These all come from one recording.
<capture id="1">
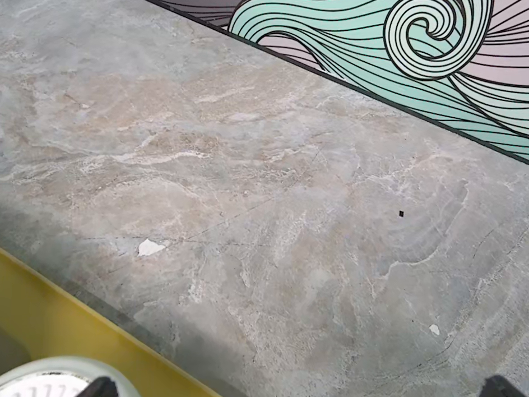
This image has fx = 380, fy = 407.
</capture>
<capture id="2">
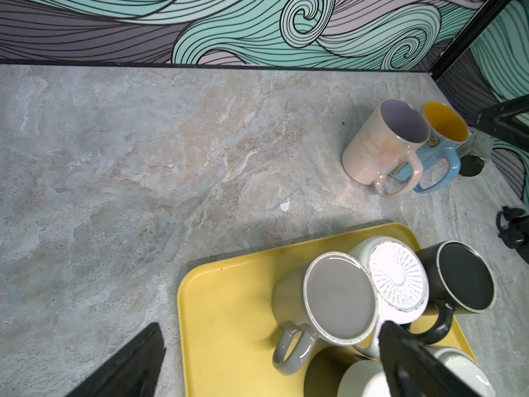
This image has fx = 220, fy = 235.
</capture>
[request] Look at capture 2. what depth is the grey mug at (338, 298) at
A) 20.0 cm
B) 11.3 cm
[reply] A)
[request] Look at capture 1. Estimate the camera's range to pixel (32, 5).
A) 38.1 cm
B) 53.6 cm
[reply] B)
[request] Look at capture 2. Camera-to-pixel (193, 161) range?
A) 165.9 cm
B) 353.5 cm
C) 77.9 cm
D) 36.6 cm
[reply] D)
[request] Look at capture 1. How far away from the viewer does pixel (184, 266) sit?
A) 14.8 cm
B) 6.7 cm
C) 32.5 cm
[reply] C)
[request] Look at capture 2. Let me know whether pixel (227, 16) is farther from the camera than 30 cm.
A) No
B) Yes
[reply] B)
